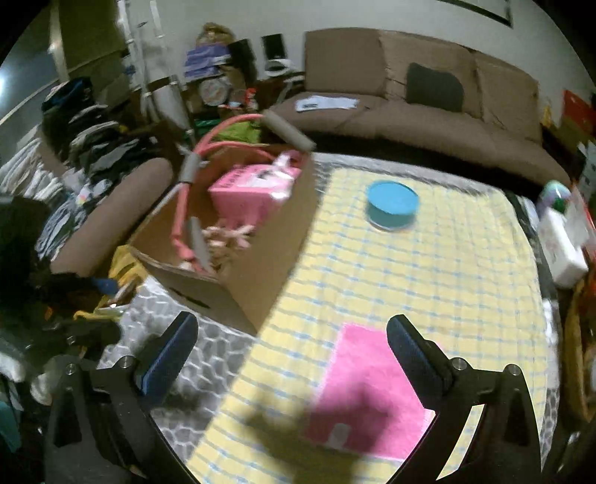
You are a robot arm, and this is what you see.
measured distance the spot at 253,242 to the blue round tin located at 392,205 - 0.287 meters
camera-to-blue round tin located at 392,205 distance - 0.394 meters
depth to the spot at 208,406 - 0.248 meters
the spot at 253,242 distance to camera - 0.234 meters
camera-to-spot at 259,214 distance - 0.390 meters
range the spot at 259,214 to the spot at 208,406 - 0.318 meters
depth of the spot at 276,328 - 0.317 meters
